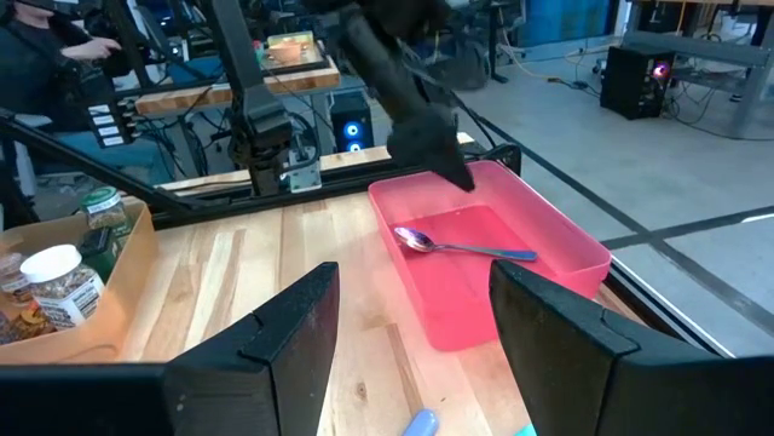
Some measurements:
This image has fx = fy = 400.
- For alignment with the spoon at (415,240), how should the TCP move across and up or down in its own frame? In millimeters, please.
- In the gripper's own frame, pointing the fingers straight at the spoon at (415,240) calls for a shift of 22 millimeters right and 148 millimeters down.
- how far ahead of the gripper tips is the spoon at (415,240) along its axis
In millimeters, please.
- Along where the gripper points, the separation between its tips and the spoon at (415,240) is 365 millimeters.
